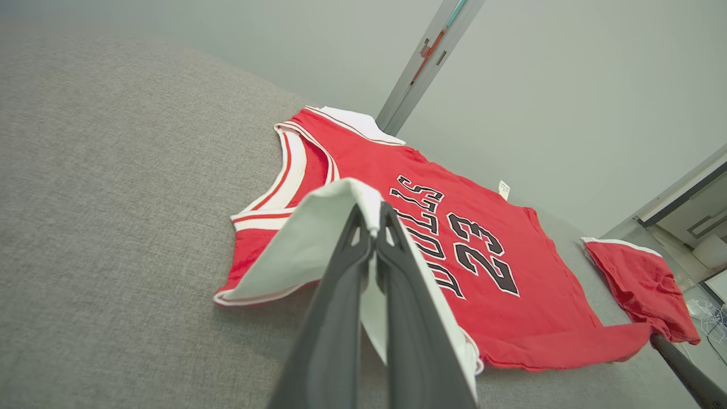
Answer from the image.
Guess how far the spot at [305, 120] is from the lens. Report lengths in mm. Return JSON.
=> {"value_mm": 336}
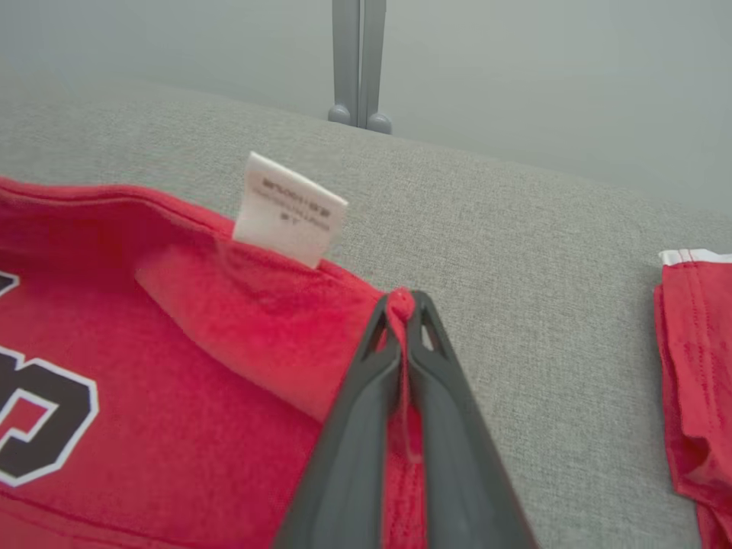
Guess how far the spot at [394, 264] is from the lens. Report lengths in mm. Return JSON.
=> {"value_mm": 218}
